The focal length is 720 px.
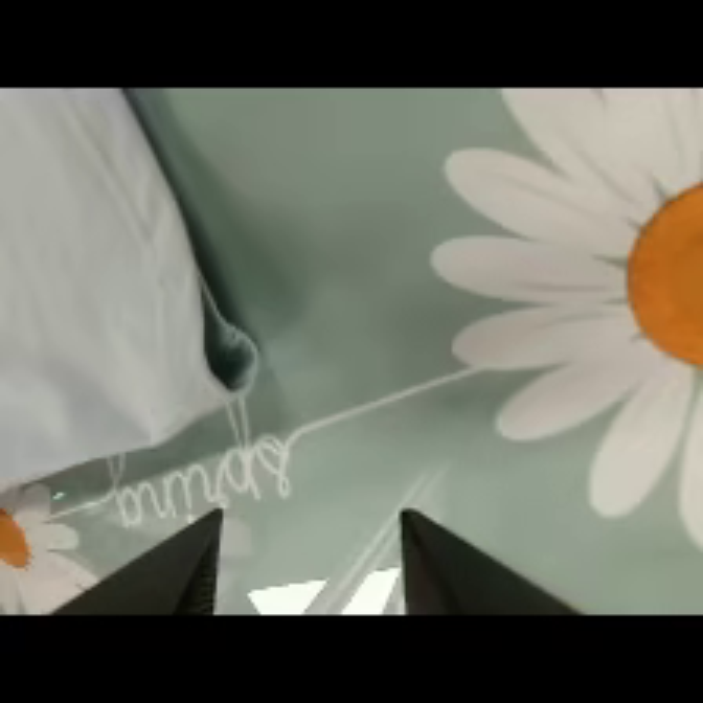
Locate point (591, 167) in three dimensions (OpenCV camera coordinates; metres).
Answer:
(0.058, -0.045, 0.147)

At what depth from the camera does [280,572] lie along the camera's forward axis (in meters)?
0.253

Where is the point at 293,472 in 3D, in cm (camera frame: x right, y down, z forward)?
(-0.4, 2.6, 22.9)

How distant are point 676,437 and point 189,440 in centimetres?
15.0

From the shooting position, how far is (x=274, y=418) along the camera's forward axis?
0.223m

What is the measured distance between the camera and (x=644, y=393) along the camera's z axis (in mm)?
162

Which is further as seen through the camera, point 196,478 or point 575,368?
point 196,478

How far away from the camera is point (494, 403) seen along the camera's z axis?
7.17 inches

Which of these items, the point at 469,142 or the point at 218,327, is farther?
the point at 218,327

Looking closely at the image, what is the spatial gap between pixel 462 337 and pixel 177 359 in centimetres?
9.3

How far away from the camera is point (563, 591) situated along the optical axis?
19.5 cm

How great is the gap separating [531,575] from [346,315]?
0.088 m

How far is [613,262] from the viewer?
15.2 cm

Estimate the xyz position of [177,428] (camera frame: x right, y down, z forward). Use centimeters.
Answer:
(-4.3, 1.3, 24.3)

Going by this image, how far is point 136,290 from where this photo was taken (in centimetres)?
23.0

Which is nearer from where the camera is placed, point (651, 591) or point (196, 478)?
point (651, 591)

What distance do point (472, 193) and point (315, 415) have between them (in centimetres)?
8.1

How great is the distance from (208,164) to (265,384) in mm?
65

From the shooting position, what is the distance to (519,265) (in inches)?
6.48

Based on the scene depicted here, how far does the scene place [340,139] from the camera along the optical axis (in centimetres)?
17.4
